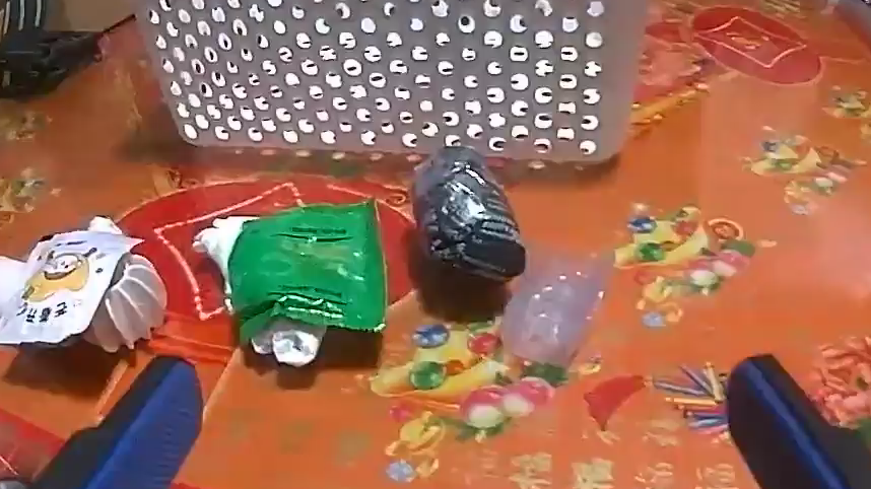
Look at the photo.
<question>If the robot must push one through a tight opening, which is the riskier choice, the white perforated plastic basket at (x=417, y=18) or the green packet at (x=305, y=266)?</question>
<answer>The white perforated plastic basket.</answer>
<question>If a report wrongly lists one of the green packet at (x=305, y=266) or the white perforated plastic basket at (x=417, y=18) as the larger, which one does it list?</question>
<answer>The green packet.</answer>
